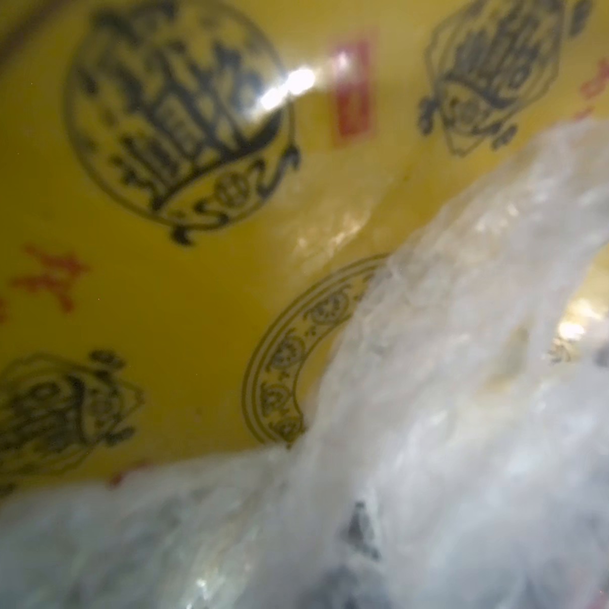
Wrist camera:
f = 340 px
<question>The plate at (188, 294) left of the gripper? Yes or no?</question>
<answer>Yes</answer>
